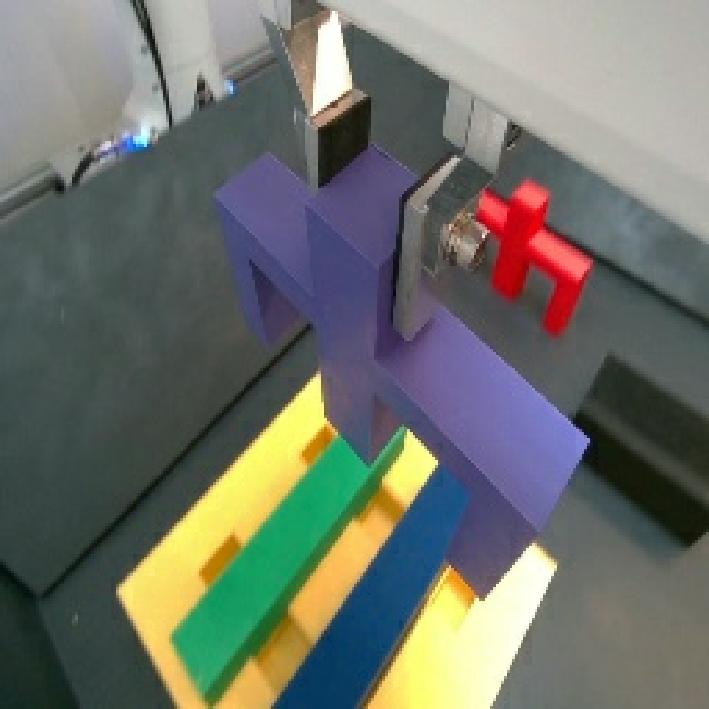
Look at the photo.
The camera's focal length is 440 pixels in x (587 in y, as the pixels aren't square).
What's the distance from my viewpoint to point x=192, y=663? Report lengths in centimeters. 26.5 cm or so.
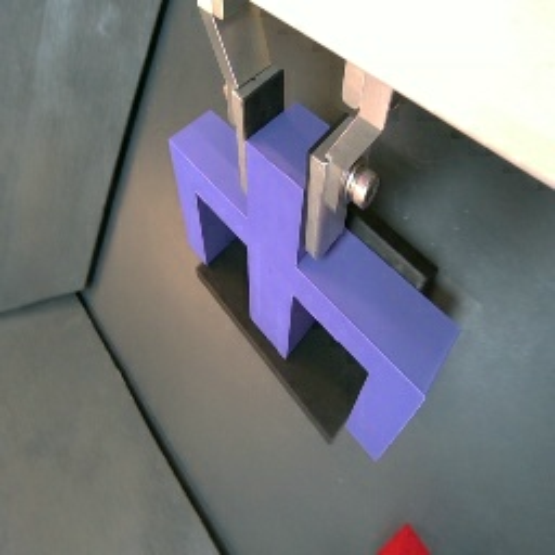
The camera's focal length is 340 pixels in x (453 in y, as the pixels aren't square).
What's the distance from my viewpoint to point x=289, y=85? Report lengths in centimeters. 22.6 cm or so.
